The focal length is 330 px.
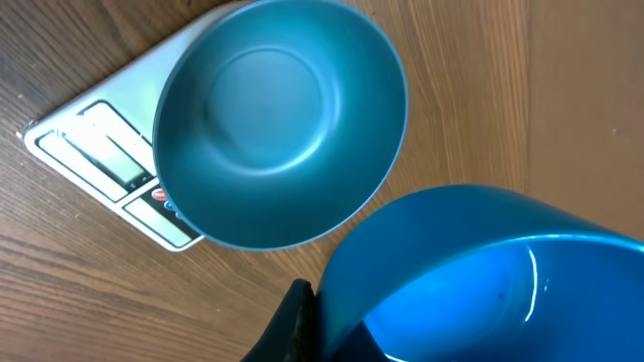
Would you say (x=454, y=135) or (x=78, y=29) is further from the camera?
(x=454, y=135)

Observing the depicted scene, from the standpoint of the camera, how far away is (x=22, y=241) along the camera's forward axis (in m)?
0.251

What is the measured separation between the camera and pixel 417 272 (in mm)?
62

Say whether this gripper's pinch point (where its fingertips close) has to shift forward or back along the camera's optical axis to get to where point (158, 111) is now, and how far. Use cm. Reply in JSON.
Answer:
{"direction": "forward", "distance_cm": 6.2}

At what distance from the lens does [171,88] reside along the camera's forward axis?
15.9 centimetres

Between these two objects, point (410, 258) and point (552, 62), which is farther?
point (552, 62)

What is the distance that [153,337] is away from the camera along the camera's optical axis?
362 millimetres

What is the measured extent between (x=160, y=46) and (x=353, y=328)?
22.2 centimetres

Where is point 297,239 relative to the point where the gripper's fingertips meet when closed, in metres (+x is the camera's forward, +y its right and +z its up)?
(0.153, -0.019, -0.010)

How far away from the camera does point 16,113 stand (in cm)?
21.1

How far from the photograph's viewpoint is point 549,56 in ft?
1.327

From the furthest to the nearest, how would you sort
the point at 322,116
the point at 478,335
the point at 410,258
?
1. the point at 322,116
2. the point at 478,335
3. the point at 410,258

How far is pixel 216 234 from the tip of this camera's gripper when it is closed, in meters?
0.136

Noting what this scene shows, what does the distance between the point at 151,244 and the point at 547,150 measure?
0.565 metres

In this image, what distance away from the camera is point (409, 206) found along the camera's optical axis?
0.085m

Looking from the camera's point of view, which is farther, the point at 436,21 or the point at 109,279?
the point at 436,21

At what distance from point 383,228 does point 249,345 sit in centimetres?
44.4

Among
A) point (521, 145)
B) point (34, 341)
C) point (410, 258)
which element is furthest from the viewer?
point (521, 145)

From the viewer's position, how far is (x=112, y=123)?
8.75 inches

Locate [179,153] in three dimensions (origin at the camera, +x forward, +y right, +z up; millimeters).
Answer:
(205, -90, 18)

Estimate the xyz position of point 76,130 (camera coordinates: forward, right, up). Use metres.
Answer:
(0.216, -0.165, 0.034)

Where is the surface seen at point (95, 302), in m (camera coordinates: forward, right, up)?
(0.306, -0.216, -0.114)

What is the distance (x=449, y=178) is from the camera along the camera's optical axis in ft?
1.568

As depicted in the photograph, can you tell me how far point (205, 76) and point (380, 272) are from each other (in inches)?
7.45

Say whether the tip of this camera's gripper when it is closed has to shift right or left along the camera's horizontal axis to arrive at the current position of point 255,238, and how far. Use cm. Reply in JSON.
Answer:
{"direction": "left", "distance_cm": 4.8}

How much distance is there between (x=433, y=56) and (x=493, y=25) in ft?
0.292

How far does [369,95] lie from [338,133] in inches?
1.79
